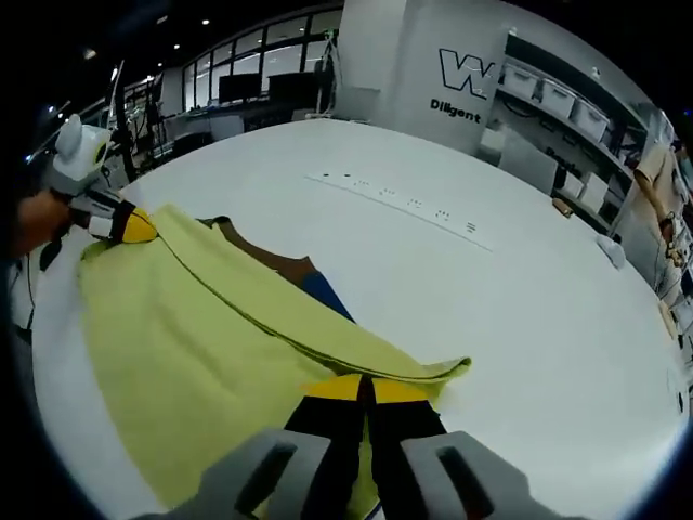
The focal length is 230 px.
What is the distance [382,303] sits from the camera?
6.88 inches

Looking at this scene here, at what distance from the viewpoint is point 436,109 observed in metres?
1.798

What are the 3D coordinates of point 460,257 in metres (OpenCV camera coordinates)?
(0.111, -0.015, 0.231)

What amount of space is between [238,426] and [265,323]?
6.8 centimetres

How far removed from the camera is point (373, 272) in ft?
0.651

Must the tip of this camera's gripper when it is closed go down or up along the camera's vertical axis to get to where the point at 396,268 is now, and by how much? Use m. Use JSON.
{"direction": "up", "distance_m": 0.058}

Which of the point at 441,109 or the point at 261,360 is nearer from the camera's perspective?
the point at 261,360

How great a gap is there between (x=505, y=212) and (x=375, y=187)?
24.9 centimetres

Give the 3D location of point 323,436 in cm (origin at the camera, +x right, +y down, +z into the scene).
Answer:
(-1.2, 5.5, 6.1)

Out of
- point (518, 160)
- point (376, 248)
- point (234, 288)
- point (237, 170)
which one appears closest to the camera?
point (234, 288)

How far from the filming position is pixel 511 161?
1.178 meters

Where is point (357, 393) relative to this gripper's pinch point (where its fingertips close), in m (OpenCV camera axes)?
(-0.012, -0.002, -0.038)

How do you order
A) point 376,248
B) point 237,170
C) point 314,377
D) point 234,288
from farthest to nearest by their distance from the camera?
point 237,170, point 376,248, point 234,288, point 314,377

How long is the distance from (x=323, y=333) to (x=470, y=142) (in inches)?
96.41

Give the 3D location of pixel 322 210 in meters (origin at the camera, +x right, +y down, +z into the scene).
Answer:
(-0.043, -0.071, 0.261)

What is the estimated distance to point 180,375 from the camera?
0.098 metres

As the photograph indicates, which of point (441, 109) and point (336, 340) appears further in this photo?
point (441, 109)

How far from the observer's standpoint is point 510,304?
0.621 feet

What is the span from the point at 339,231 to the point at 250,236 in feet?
0.306

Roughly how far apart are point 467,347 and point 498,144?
1.742 metres

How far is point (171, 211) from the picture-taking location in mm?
202

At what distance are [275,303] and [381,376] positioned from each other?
0.268ft

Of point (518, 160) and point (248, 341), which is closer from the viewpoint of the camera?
point (248, 341)

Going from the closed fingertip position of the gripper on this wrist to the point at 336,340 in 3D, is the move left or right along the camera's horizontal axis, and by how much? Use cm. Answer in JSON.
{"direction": "left", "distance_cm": 2.4}

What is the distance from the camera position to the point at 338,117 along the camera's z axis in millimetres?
1890

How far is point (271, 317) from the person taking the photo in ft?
0.450

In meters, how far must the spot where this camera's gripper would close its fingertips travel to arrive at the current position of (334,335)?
0.031
